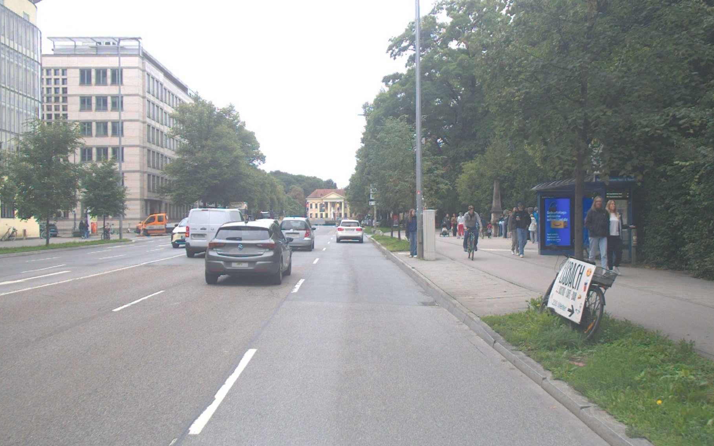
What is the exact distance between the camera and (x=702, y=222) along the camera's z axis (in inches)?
562

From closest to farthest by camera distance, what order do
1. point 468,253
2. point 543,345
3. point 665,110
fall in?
point 665,110, point 543,345, point 468,253

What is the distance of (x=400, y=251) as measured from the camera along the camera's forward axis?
26.0m

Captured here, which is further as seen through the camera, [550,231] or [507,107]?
[550,231]

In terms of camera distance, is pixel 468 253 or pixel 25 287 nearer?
pixel 25 287

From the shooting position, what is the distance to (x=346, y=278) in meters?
16.4

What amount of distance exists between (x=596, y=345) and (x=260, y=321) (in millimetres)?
4685

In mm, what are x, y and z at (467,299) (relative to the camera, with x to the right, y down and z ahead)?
(1922, 1281, 11080)

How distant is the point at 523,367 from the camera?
6793 mm

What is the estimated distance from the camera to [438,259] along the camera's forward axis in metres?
20.7

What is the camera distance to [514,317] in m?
8.97

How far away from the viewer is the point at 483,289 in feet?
41.6

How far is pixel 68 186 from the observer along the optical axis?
35.8 m

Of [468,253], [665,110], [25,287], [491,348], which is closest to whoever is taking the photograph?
[665,110]

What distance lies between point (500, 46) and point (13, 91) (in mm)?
49093

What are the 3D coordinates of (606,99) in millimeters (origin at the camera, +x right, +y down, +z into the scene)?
(3248, -1536, 8228)

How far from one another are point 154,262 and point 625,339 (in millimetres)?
17016

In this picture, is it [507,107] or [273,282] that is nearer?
[507,107]

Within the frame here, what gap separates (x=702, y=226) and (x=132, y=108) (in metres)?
74.7

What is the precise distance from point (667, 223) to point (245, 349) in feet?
45.4

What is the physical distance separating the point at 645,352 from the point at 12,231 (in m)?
50.9

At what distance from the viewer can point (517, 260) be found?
18.9 metres

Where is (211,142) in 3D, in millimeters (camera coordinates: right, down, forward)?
(-18124, -9525, 78874)
